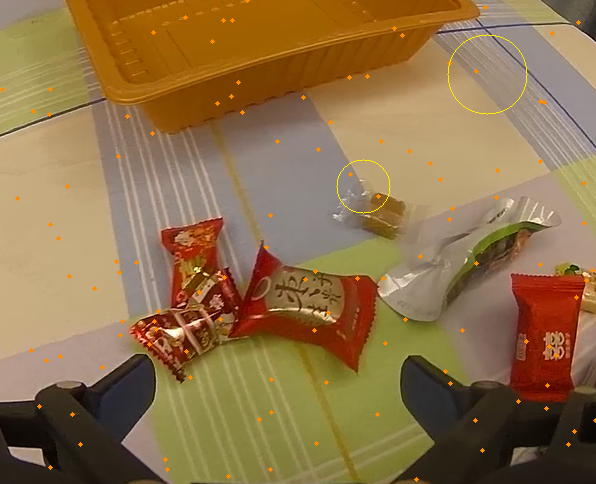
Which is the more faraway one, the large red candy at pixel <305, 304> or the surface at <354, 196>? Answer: The surface at <354, 196>.
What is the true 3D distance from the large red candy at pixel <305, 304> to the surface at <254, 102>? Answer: 163mm.
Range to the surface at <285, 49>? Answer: 241mm.
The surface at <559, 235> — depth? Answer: 267mm.
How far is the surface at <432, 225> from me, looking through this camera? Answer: 263mm.
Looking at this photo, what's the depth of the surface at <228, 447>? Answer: 188mm.
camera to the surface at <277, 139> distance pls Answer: 290mm.
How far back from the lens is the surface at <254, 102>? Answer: 300mm.
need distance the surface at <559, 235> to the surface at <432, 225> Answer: 93mm.
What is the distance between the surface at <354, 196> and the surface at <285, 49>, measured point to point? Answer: 95mm.
